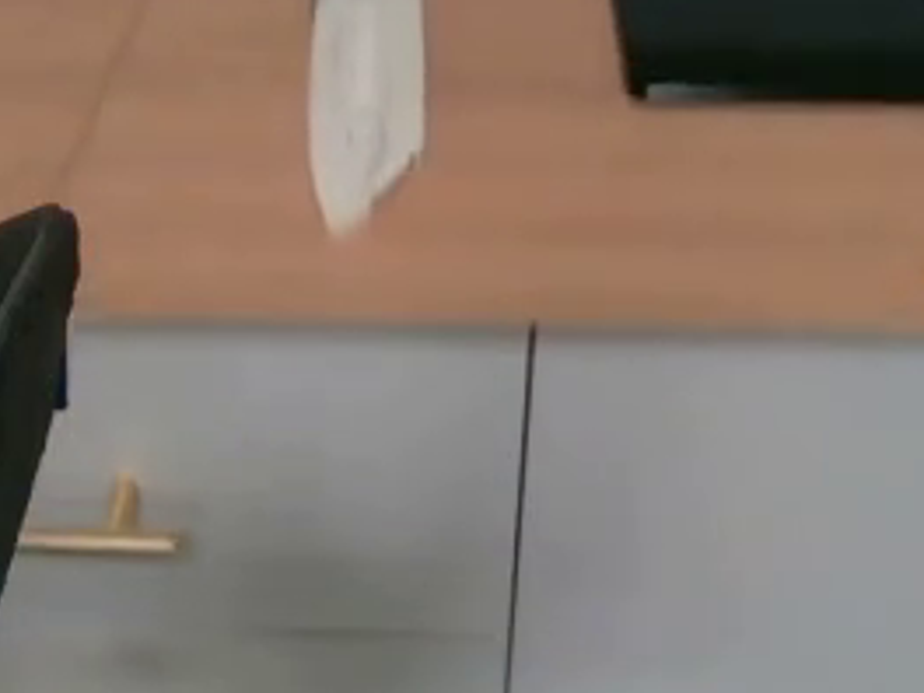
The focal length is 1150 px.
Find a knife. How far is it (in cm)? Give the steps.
Pixel: (369, 47)
Opposite edges: (313, 35), (421, 35)
Apparent span = 421 − 313 = 108 px
Real span ≈ 3.7 cm
Distance from the camera = focal length × real span / apparent span = 1150 × 3.7 / 108 = 39.4 cm
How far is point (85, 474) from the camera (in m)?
0.459
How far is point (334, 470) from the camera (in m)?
0.454
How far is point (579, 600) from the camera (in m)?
0.521
